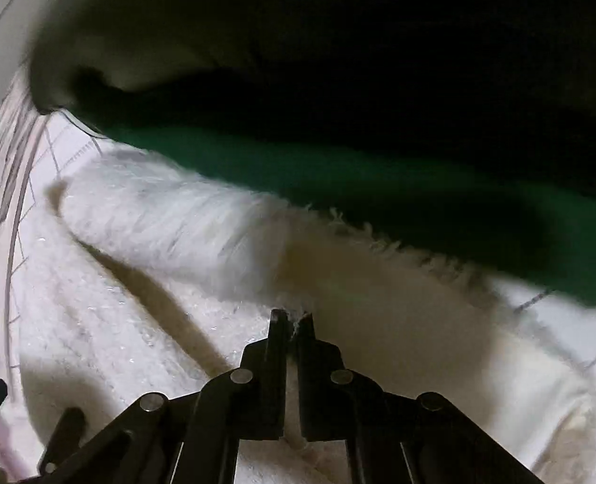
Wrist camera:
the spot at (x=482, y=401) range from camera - 0.12 m
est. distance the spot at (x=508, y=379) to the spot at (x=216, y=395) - 0.16 m
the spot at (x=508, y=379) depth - 0.12 m
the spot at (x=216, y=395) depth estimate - 0.07 m
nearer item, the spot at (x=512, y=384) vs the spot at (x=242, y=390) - the spot at (x=242, y=390)
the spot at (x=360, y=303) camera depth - 0.14 m
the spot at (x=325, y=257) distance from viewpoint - 0.14 m
